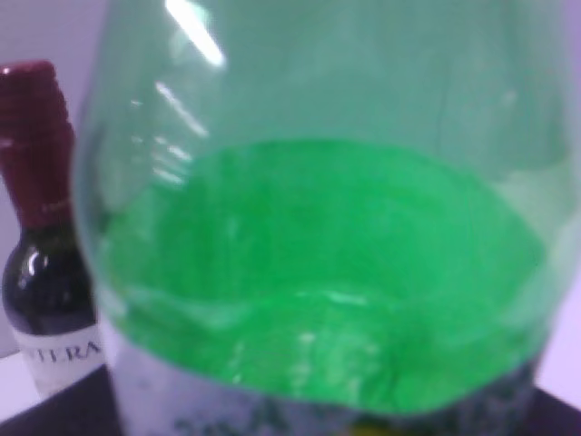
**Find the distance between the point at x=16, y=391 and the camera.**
That's 28.5 cm.

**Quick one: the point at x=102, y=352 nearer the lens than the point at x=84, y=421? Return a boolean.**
false

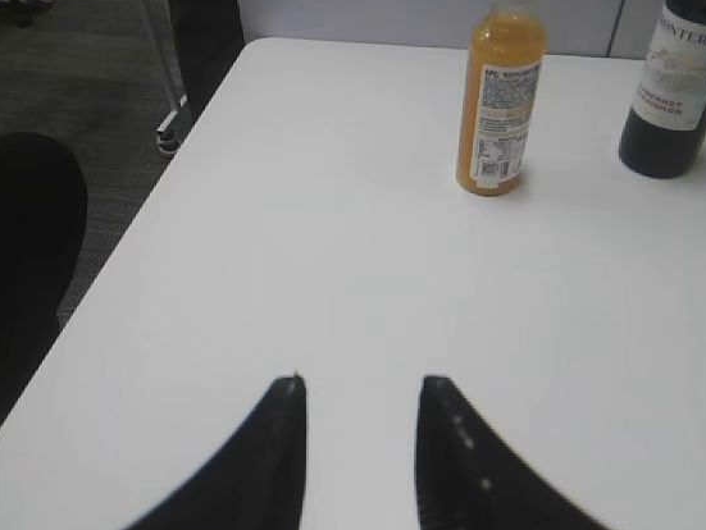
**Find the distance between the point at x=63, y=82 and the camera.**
That's 190.3 cm.

